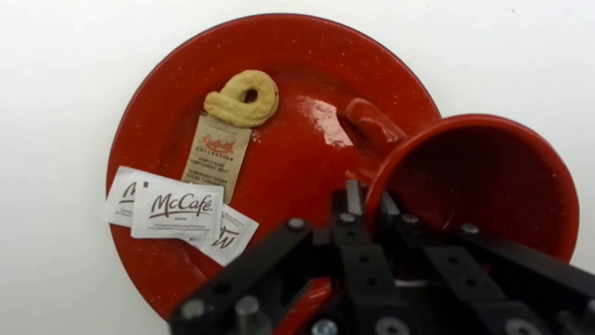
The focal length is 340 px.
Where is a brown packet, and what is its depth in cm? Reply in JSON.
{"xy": [216, 160], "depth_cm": 26.6}
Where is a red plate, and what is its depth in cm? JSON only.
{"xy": [279, 42], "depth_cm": 25.0}
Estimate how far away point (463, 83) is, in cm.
27.4
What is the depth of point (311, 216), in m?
0.273
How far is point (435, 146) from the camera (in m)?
0.205
